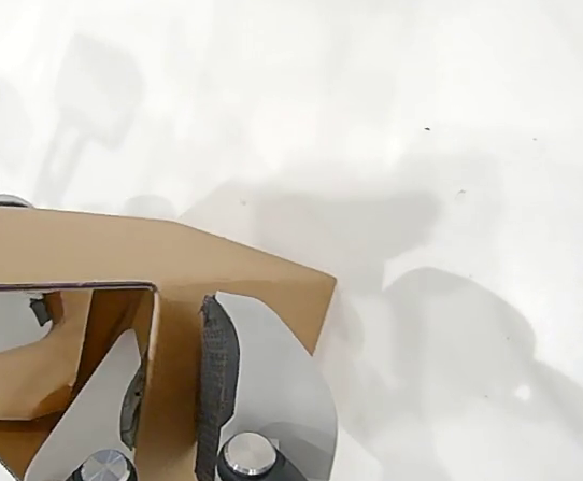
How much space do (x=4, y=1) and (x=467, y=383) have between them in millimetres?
313

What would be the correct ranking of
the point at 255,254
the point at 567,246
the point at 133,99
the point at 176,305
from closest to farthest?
1. the point at 176,305
2. the point at 567,246
3. the point at 255,254
4. the point at 133,99

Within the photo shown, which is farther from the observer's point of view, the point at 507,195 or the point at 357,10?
the point at 357,10

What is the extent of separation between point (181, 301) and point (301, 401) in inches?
1.49

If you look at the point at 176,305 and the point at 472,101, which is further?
the point at 472,101

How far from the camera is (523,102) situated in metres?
0.14

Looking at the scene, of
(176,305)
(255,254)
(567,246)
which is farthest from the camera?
(255,254)

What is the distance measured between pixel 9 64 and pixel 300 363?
0.919 ft

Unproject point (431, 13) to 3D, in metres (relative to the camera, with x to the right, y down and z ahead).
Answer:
(0.037, -0.062, 0.158)

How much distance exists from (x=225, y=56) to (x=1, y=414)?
159 mm

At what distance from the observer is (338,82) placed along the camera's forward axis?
17.4 cm

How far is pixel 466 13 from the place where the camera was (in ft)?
0.50

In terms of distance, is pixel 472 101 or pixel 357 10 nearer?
pixel 472 101

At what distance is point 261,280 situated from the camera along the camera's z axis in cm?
14.3

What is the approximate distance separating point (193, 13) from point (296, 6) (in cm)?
4.9

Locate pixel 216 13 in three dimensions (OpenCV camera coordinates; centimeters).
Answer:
(-3.0, -8.4, 20.3)

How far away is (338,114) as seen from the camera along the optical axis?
0.17 m

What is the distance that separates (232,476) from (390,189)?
0.11m

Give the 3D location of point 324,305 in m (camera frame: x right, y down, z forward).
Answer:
(0.009, 0.021, 0.170)

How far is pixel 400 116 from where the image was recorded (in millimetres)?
162

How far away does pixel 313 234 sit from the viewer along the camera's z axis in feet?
0.58

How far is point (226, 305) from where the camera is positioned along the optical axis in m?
0.11

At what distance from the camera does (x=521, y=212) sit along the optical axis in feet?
0.47
